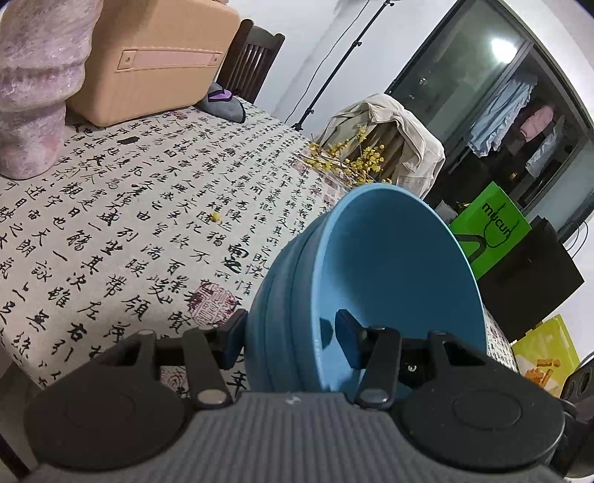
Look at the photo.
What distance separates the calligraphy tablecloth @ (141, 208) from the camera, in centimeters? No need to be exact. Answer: 30cm
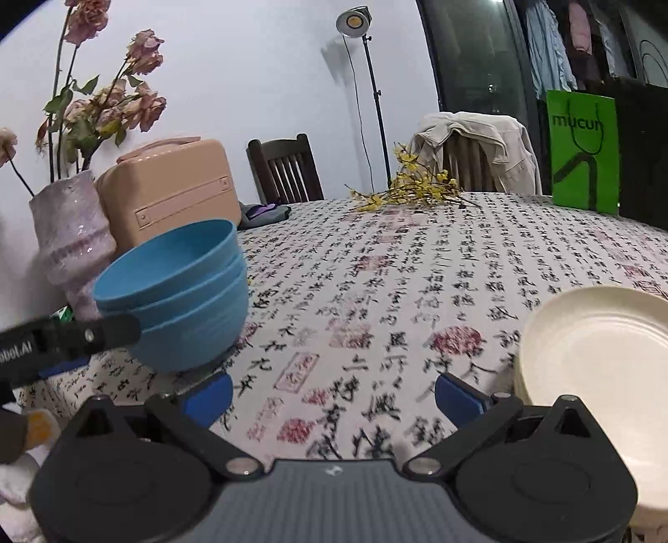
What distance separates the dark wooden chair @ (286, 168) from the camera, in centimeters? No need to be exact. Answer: 117cm
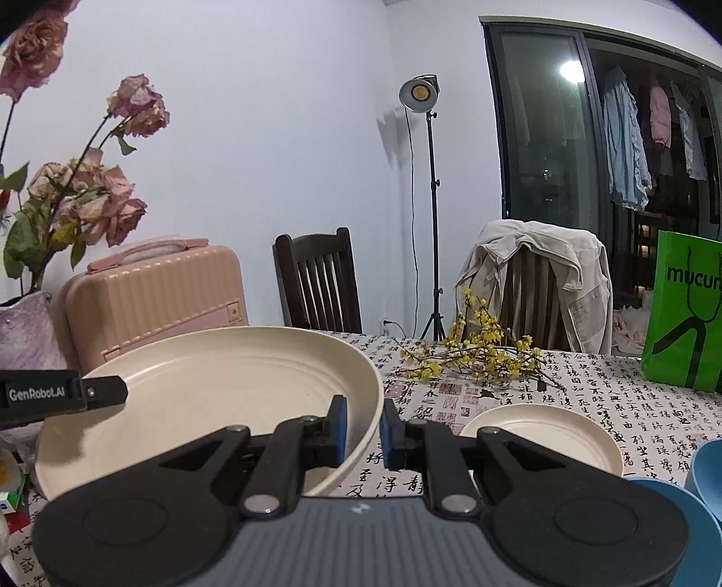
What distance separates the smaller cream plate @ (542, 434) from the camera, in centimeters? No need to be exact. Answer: 38cm
